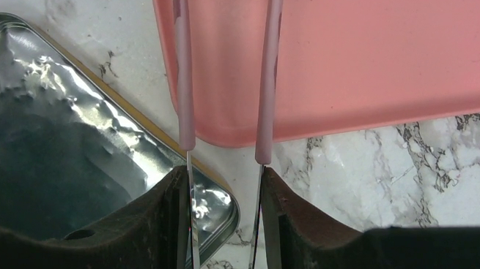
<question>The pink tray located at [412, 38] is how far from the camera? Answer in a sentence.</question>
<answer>The distance between the lens and the pink tray located at [412, 38] is 18.0 centimeters.</answer>
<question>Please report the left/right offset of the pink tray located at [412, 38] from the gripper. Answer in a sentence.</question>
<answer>The left/right displacement of the pink tray located at [412, 38] relative to the tool tip is 10.6 centimeters right.</answer>
